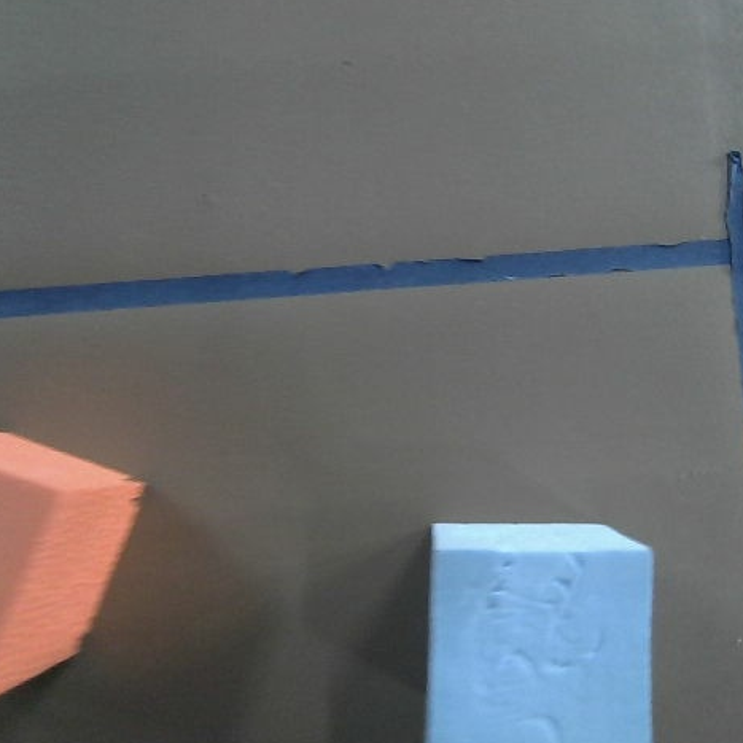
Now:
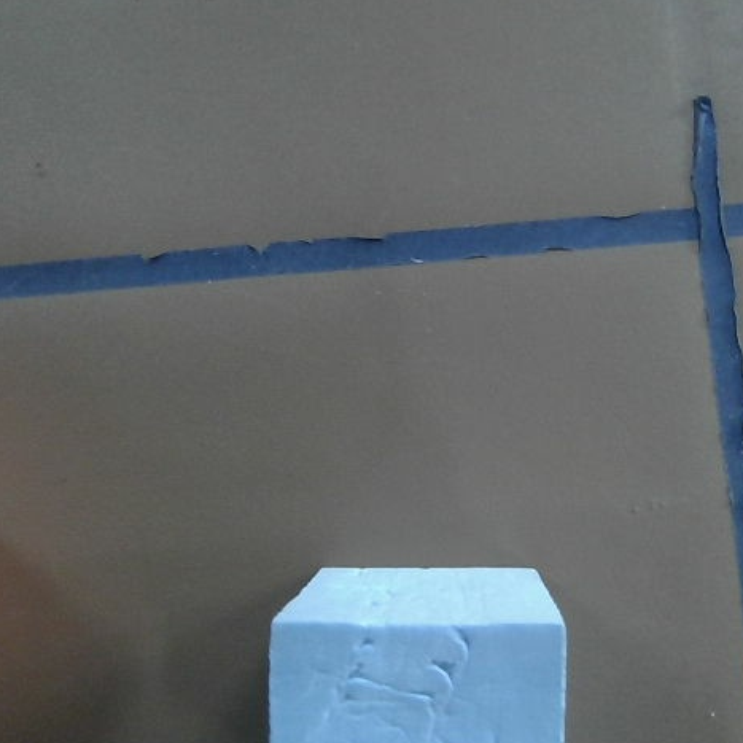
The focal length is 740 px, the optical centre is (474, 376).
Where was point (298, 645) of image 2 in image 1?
[454, 566]
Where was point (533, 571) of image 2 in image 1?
[603, 526]
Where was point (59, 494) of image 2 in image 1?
[223, 461]
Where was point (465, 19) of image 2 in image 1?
[547, 86]
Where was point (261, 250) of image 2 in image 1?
[386, 268]
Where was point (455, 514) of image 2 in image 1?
[539, 480]
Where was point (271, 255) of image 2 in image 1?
[394, 272]
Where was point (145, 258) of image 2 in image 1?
[293, 273]
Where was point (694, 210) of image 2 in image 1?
[727, 241]
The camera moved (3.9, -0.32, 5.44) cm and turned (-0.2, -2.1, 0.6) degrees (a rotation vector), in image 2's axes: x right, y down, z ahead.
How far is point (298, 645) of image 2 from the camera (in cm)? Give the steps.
Same point in image 1: (454, 566)
Lens distortion: small
With the camera's turn undone = (454, 566) rotated by (0.2, 2.1, -0.6) degrees = (483, 563)
Disparity in x = 483 - 298 = 185 px
Pixels from centre = 483 - 474 = 9 px
Depth = (focal length * move right - pixels from centre * move ahead) / disparity = (740 * 3.9 - 9 * 5.44) / 185 = (2886 - 48.96) / 185 = 2837.04 / 185 = 15.3 cm
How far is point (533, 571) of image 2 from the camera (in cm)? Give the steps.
Same point in image 1: (603, 526)
Lens distortion: small
With the camera's turn undone = (603, 526) rotated by (0.2, 2.1, -0.6) degrees = (633, 523)
Disparity in x = 633 - 533 = 100 px
Pixels from centre = 633 - 474 = 159 px
Depth = (focal length * move right - pixels from centre * move ahead) / disparity = (740 * 3.9 - 159 * 5.44) / 100 = (2886 - 864.96) / 100 = 2021.04 / 100 = 20.2 cm
